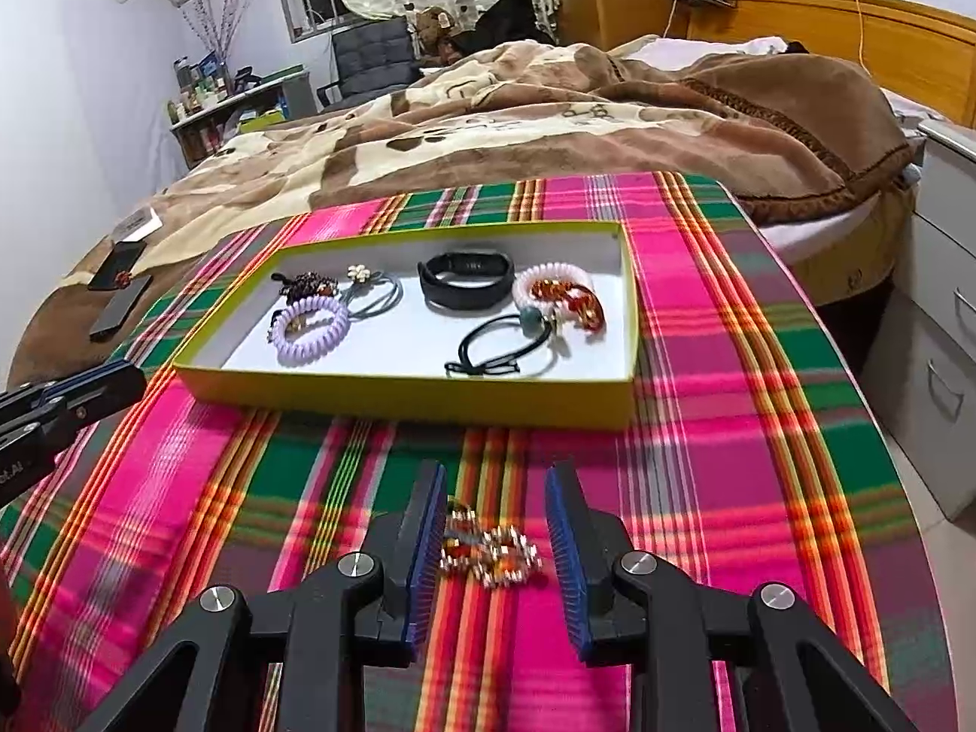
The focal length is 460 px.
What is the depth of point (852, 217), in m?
0.526
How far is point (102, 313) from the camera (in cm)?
55.9
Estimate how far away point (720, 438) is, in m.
0.192
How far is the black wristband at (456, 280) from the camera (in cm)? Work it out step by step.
Actual size ≈ 6.1 cm
Edges: (420, 280), (513, 280)
Size in pixels = 513 - 420 = 93 px
Distance from the camera = focal length × actual size / size in pixels = 460 × 6.1 / 93 = 30.2 cm
